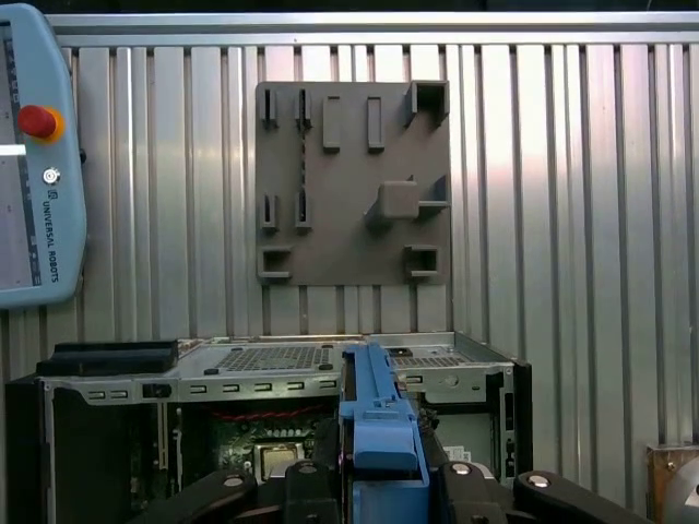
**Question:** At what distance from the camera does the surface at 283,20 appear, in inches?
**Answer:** around 18.2 inches

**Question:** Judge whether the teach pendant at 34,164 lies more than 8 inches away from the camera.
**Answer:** yes

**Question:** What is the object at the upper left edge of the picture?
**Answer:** It is a Universal Robots teach pendant.

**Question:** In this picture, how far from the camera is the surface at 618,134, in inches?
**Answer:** around 18.8 inches

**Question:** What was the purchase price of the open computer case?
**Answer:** The photo cannot show this.

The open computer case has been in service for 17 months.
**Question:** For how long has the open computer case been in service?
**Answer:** The open computer case has been in service for 17 months.

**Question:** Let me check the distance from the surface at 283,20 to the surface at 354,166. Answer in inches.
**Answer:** around 7.0 inches

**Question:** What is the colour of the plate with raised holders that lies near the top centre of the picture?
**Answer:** The plate is grey.

